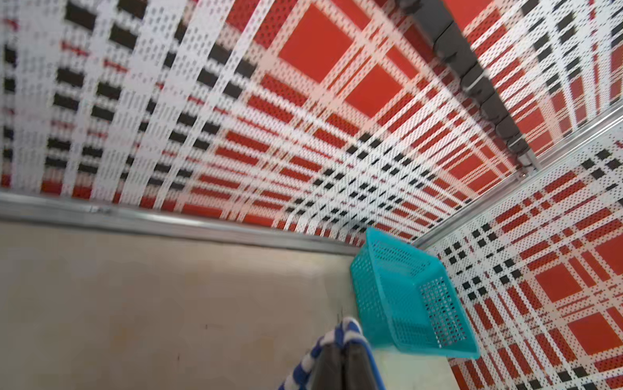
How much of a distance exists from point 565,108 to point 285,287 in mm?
669

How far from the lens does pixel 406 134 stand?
485mm

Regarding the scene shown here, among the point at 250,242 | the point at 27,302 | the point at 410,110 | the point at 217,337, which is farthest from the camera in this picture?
the point at 250,242

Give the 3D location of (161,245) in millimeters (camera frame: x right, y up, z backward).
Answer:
(-225, -73, -430)

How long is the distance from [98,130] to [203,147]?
118 mm

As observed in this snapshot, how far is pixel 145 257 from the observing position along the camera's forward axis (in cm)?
40.6

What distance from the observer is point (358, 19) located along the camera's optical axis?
31.5 cm

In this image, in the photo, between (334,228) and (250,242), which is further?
(334,228)

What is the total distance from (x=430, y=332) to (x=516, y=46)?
672 millimetres

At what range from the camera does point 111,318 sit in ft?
1.121

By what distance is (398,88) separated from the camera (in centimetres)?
40.1

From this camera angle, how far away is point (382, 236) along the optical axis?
25.66 inches

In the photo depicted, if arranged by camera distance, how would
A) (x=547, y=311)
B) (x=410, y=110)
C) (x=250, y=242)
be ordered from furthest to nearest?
1. (x=547, y=311)
2. (x=250, y=242)
3. (x=410, y=110)

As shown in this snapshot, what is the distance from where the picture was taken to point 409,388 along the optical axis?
1.846 ft

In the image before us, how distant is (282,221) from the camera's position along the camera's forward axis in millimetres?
610

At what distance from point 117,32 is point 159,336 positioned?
327 mm

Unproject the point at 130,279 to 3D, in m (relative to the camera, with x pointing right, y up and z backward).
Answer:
(-0.238, -0.106, -0.378)

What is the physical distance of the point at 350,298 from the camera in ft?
2.020

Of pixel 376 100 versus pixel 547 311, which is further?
pixel 547 311

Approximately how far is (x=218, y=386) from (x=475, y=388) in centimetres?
71.8

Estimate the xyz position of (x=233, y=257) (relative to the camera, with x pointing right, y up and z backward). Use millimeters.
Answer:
(-137, -106, -494)

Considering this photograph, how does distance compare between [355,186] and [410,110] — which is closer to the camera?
[410,110]

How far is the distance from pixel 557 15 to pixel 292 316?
1.972 feet
